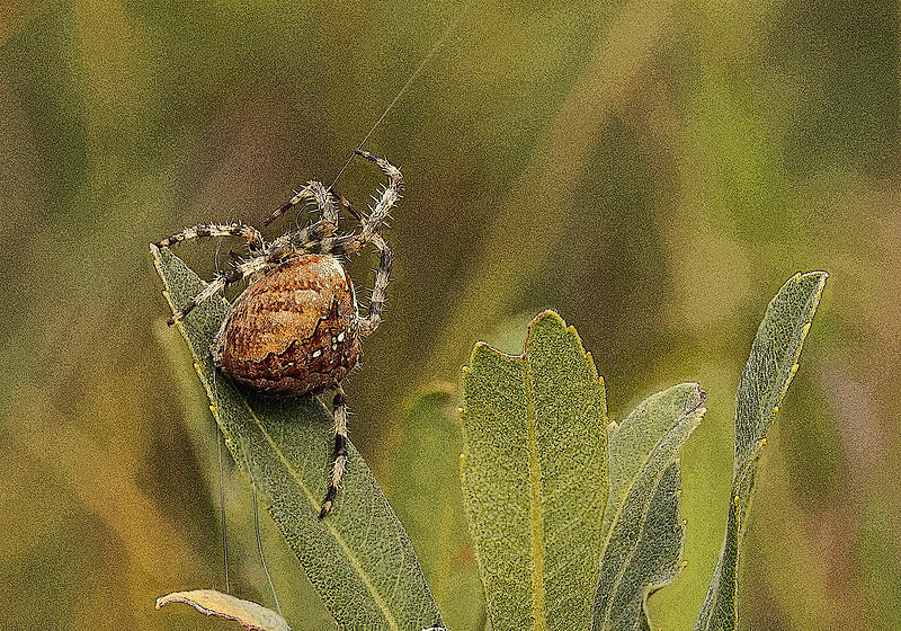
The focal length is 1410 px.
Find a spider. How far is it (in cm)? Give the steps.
Location: (301, 304)
Opposite edges: (321, 517), (358, 149)
Apparent span = sqrt((358 - 321)^2 + (517 - 149)^2) = 370 px
Physical span: about 3.2 cm
Depth = focal length * physical span / apparent span = 1410 * 3.2 / 370 = 12.2 cm
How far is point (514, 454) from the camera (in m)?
0.101
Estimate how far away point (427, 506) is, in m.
0.146
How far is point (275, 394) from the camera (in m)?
0.116
